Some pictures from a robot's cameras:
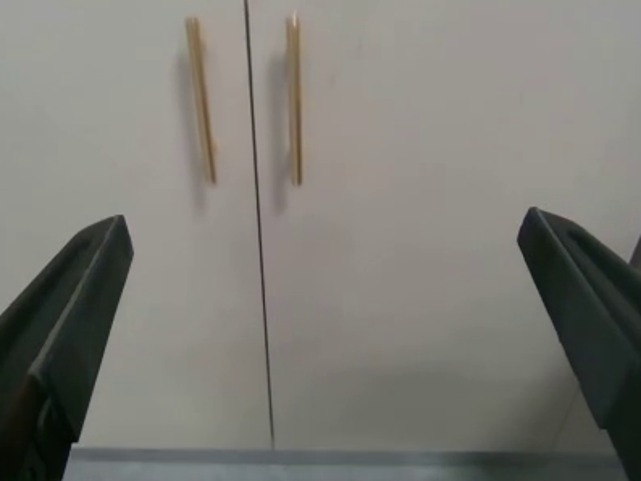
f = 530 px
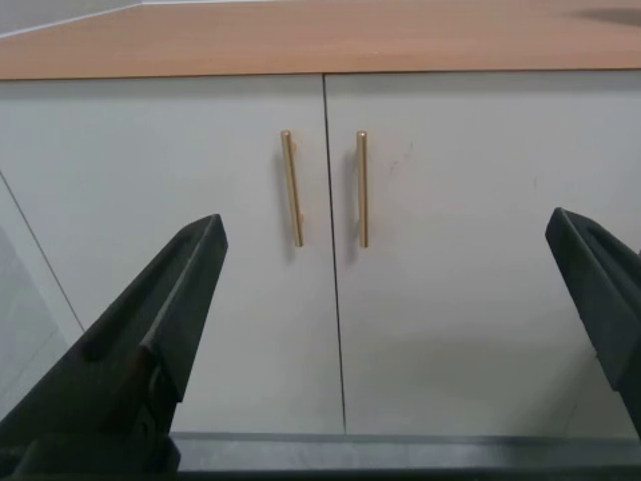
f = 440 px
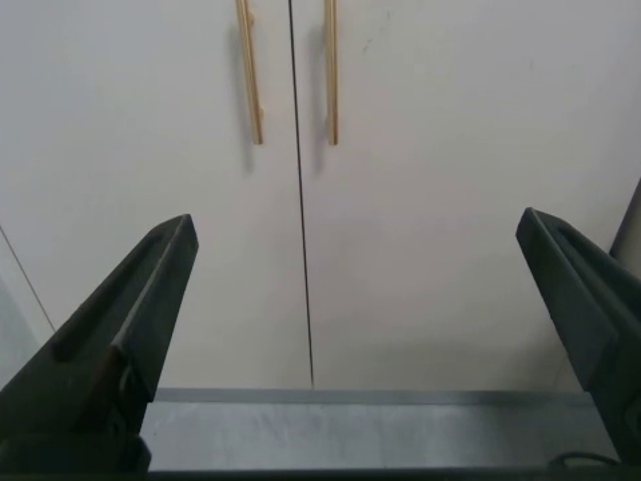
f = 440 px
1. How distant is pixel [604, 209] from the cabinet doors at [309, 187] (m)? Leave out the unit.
0.365
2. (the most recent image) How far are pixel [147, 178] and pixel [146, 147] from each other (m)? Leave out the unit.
0.039
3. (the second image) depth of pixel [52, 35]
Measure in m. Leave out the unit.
0.606
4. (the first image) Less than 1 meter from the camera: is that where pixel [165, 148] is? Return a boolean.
True
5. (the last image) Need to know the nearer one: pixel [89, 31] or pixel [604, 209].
pixel [89, 31]
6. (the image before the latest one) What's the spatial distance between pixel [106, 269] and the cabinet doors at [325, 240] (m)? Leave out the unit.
0.309
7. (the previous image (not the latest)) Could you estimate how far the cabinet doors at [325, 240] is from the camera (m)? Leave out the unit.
0.560
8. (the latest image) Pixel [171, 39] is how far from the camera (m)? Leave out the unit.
0.432
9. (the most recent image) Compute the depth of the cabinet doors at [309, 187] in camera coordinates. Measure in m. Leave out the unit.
0.519
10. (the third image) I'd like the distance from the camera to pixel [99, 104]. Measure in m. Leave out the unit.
0.469
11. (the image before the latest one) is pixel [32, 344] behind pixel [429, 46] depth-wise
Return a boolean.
True
